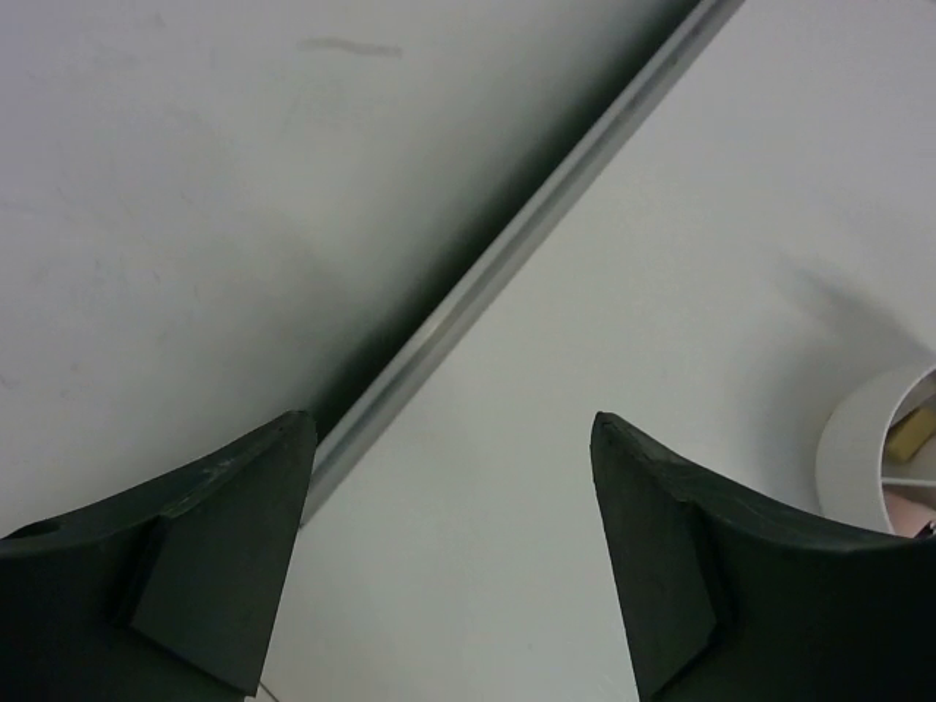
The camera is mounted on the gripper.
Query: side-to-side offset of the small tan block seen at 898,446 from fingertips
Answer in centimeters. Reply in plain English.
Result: Laterally, the small tan block seen at 898,446 lies away from the gripper tips by 23.1 centimeters to the right.
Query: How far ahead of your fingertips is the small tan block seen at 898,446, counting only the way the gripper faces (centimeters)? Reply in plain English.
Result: To be level with the small tan block seen at 898,446, the gripper must still advance 7.1 centimeters.
